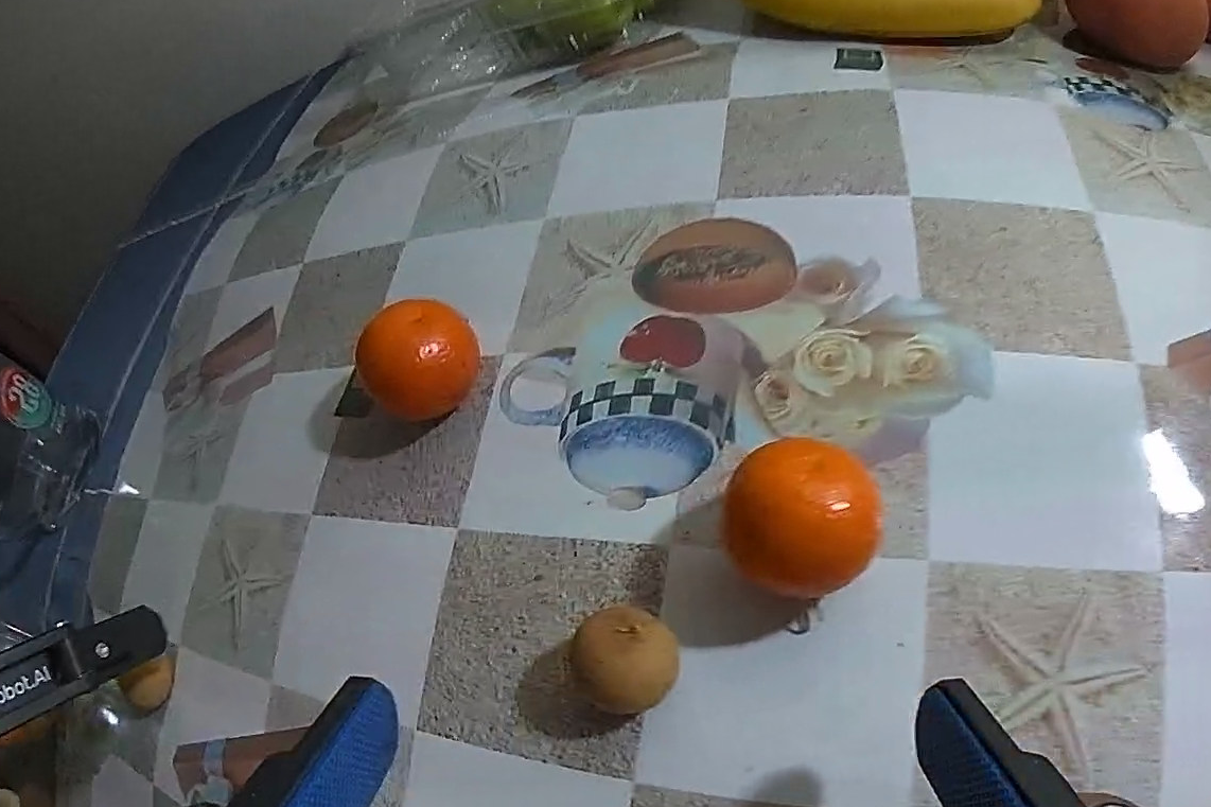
Quick one: depth of the orange near (801,516) in m? A rough figure will do. Number only.
0.13

Quick check: width of the orange near (801,516) in m? A rough figure will do. Number only.
0.04

